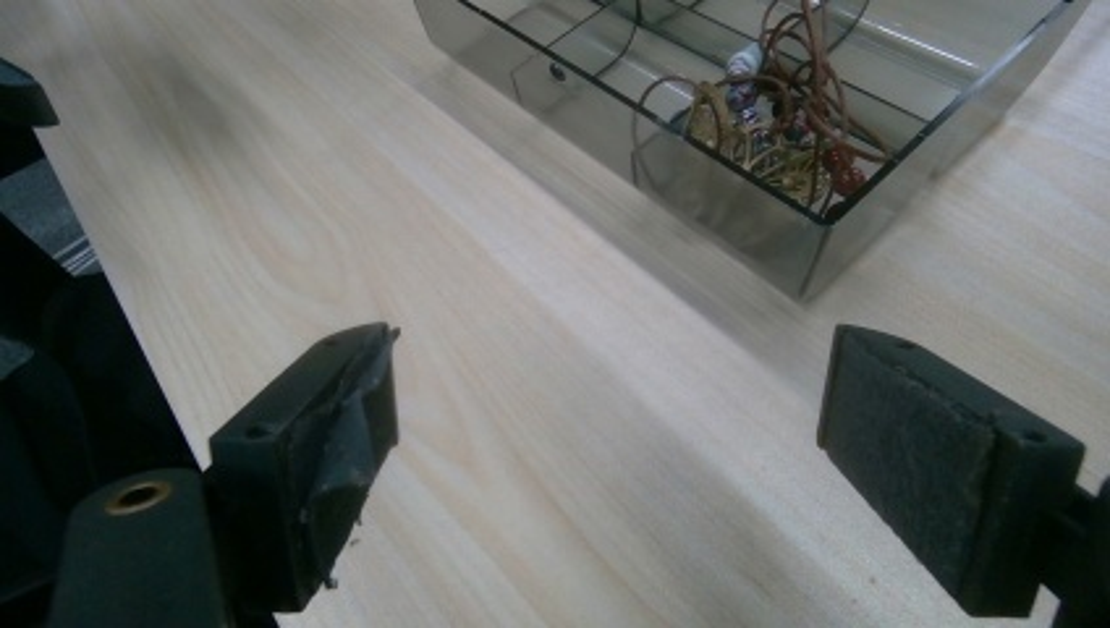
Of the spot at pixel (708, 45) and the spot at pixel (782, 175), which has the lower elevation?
the spot at pixel (708, 45)
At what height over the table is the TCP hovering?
4.8 cm
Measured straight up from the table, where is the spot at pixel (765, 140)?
2.6 cm
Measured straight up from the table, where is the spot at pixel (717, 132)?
2.5 cm
